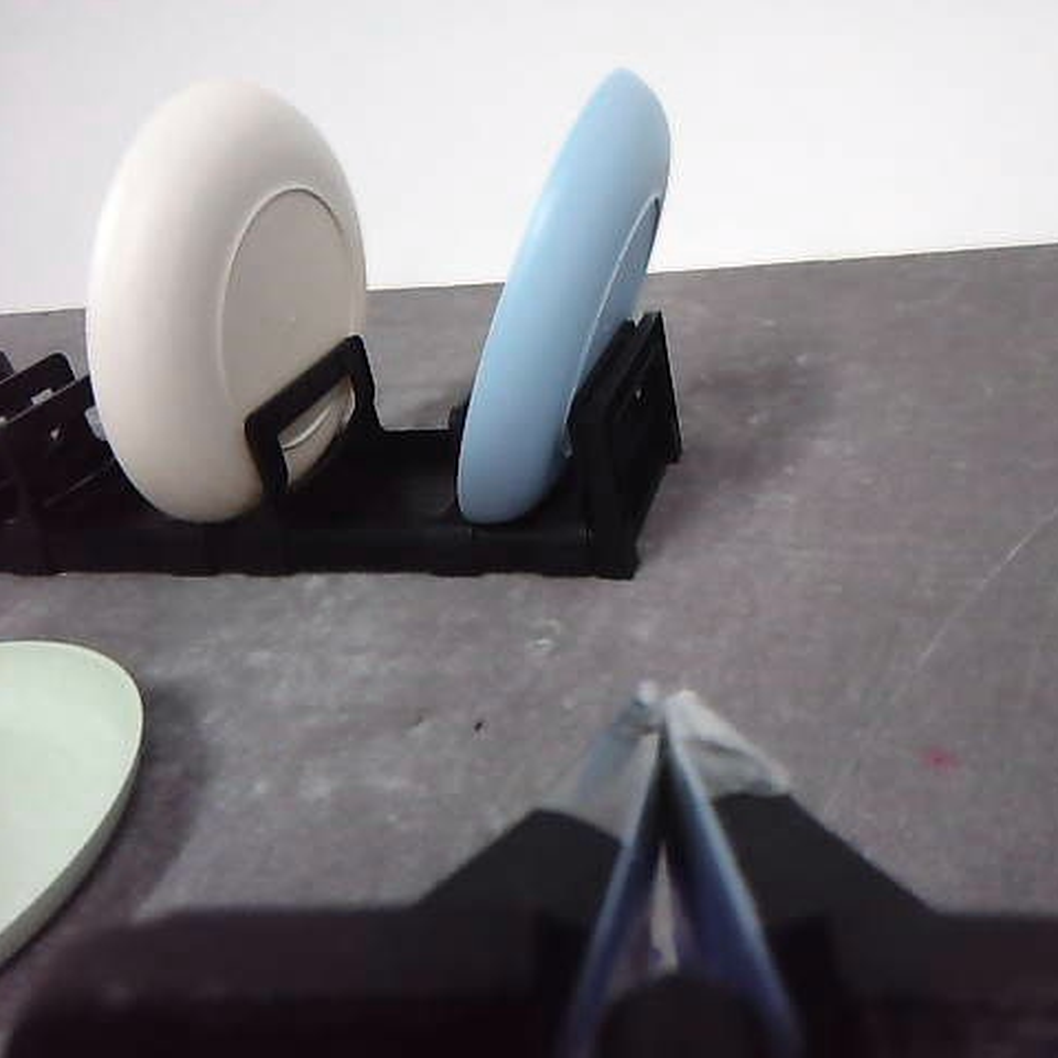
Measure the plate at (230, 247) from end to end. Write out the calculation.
Real span ≈ 16.6 cm
Opposite edges: (114, 455), (312, 129)
Span in the image = √((312 - 114)² + (455 - 129)²) = 381 px
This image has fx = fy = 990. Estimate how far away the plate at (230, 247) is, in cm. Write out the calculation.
Distance = focal length × real span / span in the image = 990 × 16.6 / 381 = 43.1 cm
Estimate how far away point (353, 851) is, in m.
0.312
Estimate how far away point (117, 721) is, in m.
0.354
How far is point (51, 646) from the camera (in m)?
0.390
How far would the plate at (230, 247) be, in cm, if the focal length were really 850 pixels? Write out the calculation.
Distance = focal length × real span / span in the image = 850 × 16.6 / 381 = 37.0 cm
